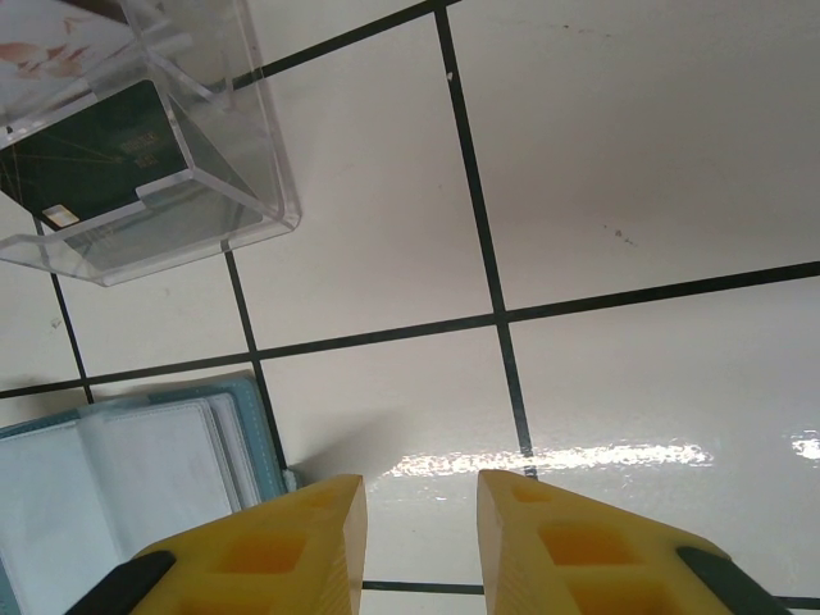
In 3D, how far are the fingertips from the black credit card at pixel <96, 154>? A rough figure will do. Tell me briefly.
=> I'd put it at 6 in.
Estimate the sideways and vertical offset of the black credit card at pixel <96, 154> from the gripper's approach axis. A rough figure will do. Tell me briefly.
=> Go 4 in left and 2 in up.
